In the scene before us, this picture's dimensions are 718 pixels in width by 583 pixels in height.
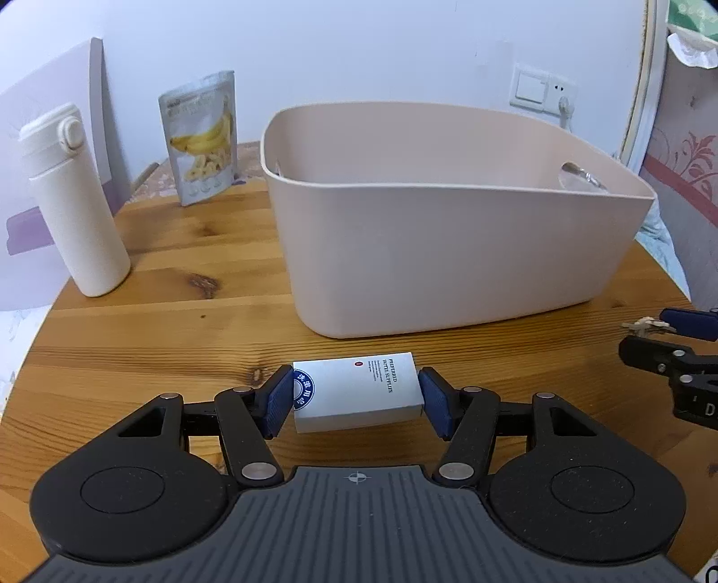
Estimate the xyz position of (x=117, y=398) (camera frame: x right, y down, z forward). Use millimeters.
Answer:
(-167, 73, 180)

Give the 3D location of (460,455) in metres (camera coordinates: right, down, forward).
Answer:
(0.023, 0.036, 0.066)

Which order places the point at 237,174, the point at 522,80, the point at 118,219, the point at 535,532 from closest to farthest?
the point at 535,532 < the point at 118,219 < the point at 237,174 < the point at 522,80

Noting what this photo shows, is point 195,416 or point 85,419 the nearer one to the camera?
point 195,416

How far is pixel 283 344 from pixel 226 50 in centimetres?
52.3

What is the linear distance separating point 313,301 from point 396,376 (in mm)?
70

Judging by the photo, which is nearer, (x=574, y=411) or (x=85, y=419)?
(x=574, y=411)

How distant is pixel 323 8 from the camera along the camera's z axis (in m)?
0.403

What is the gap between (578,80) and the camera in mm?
500

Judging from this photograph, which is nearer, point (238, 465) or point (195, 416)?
point (238, 465)

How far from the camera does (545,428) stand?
0.234 feet

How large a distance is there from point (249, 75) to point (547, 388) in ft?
1.991

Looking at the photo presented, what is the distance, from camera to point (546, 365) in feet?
0.681

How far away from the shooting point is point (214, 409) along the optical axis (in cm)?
9.0

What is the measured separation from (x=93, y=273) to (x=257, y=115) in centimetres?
42.0

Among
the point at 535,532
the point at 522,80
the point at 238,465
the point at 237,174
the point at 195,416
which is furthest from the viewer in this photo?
the point at 522,80

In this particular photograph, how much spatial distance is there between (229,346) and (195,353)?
26 mm

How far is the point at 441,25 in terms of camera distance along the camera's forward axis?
1.433 feet

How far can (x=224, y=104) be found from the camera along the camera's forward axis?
0.347 meters

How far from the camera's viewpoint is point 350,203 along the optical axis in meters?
0.138

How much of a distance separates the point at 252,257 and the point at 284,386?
0.193 metres

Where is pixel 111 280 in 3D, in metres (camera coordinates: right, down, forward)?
(-0.232, -0.013, 0.252)

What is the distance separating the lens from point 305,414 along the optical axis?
132mm
